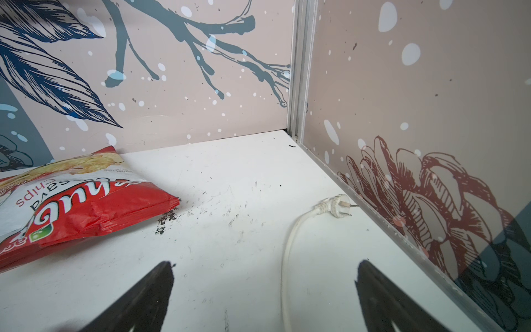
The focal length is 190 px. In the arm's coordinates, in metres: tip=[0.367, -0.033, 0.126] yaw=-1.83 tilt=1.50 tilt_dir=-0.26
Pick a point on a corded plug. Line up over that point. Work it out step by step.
Corded plug: pixel (336, 205)
Spot straight below the gripper: below the picture
Error right in the picture ≈ 0.107 m
Error up in the picture ≈ 0.145 m
Picture right, in the arm's axes = (cos(yaw), sin(yaw)) = (cos(-1.83), sin(-1.83)) = (-0.256, -0.967)
Picture up, in the arm's axes = (-sin(yaw), cos(yaw)) = (0.967, -0.256)
Move = error right × picture right + error up × picture up = 0.107 × (-0.256, -0.967) + 0.145 × (0.967, -0.256) = (0.113, -0.141) m
Goal = tip + move = (0.367, -0.033) + (0.113, -0.141) = (0.480, -0.174) m
Distance to move = √(0.113² + (-0.141)²) = 0.181 m
Lined up to begin with (within 0.02 m)? 0.181 ≥ 0.02, so no
